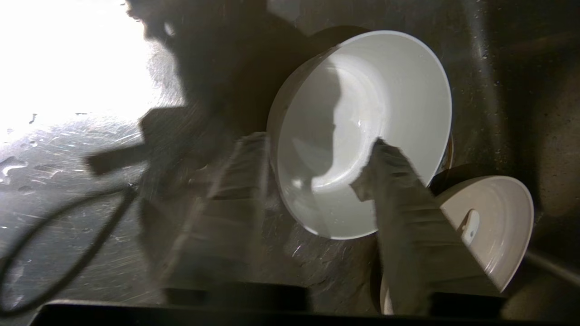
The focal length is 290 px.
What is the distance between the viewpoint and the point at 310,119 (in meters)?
0.20

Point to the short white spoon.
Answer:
[471,227]

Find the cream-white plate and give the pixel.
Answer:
[503, 212]

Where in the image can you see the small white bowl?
[390, 91]
